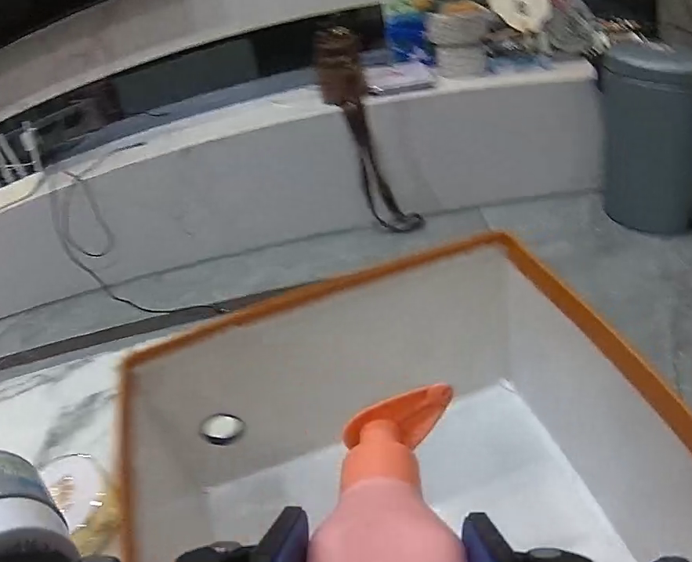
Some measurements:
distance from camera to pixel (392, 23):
1.36 m
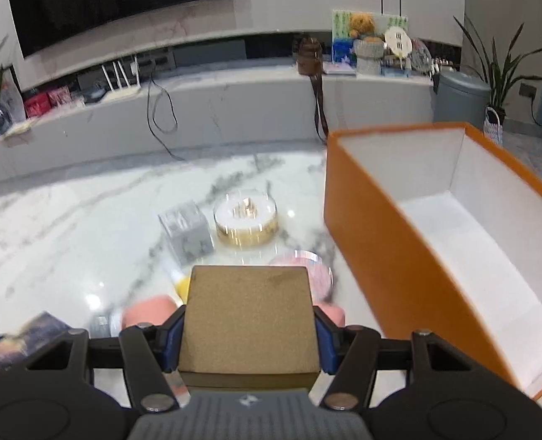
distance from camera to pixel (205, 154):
1.38 m
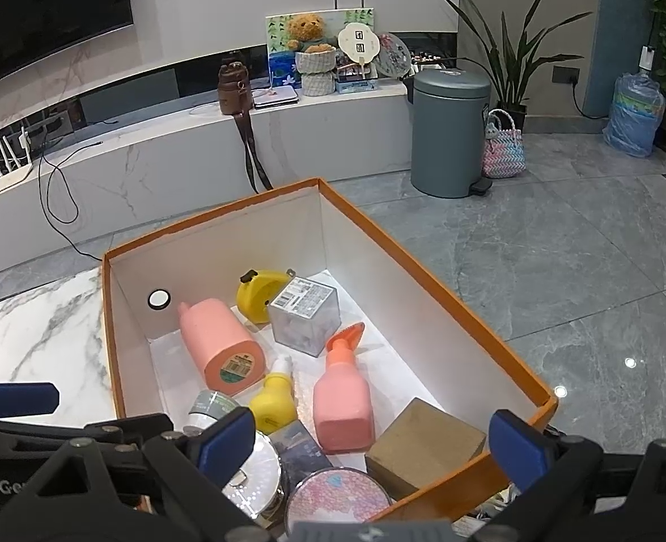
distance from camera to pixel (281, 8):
1.30 m
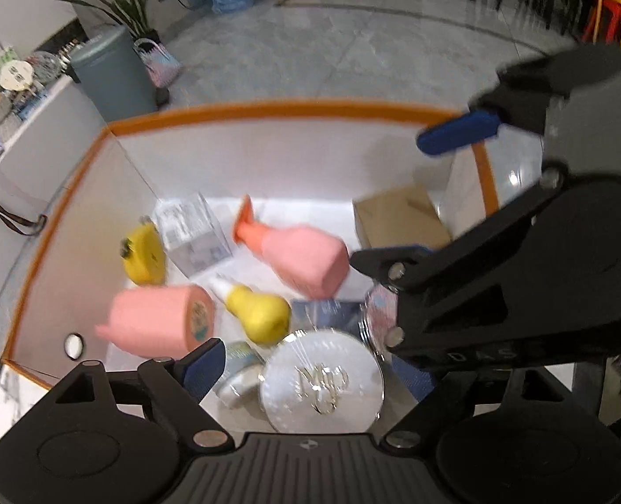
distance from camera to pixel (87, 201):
0.21 m
